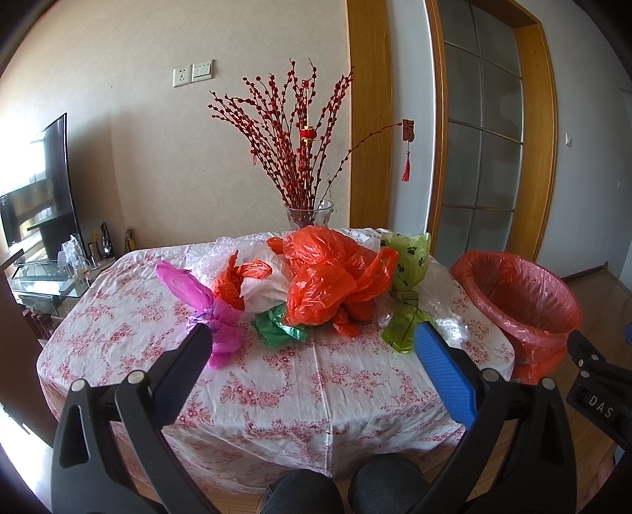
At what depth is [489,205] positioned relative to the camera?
1286 mm

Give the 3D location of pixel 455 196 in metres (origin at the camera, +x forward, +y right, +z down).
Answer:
(1.255, 0.854, -0.370)

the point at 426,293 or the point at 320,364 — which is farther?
the point at 426,293

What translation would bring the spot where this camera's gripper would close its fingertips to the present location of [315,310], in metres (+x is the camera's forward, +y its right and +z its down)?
(0.082, 0.001, 0.011)

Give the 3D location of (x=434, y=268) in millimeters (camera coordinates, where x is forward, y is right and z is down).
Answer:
(405, 220, 19)

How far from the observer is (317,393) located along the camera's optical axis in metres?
0.20

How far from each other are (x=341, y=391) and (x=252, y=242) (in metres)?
0.23

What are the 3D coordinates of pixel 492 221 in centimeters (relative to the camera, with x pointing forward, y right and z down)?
(133.7, 123.8, -25.5)

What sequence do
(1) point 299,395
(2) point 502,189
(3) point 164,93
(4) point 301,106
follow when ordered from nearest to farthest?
(1) point 299,395 < (4) point 301,106 < (3) point 164,93 < (2) point 502,189

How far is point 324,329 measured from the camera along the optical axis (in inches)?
10.96

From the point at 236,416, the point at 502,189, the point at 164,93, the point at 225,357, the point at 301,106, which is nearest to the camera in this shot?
the point at 236,416

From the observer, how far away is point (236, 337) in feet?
0.77

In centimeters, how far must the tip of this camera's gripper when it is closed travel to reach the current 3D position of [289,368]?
12.5

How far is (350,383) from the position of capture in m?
0.21

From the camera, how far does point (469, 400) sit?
56 millimetres

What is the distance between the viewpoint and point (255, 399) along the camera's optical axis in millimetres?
192

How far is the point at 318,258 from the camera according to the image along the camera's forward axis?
28.2 centimetres

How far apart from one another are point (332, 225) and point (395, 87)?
0.62m

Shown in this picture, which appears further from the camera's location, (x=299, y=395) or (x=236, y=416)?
(x=299, y=395)

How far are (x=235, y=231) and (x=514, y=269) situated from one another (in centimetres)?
95.0

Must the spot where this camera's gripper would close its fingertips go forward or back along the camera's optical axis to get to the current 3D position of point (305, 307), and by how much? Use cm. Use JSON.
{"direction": "forward", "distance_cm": 8.2}

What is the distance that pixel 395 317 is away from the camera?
0.901 feet

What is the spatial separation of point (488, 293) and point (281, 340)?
47.3cm

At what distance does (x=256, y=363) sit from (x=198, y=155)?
843 mm

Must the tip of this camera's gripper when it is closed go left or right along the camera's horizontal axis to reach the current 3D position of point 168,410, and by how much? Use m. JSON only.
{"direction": "left", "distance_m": 0.050}

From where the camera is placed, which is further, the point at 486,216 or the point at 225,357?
the point at 486,216

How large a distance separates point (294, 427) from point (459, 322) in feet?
0.66
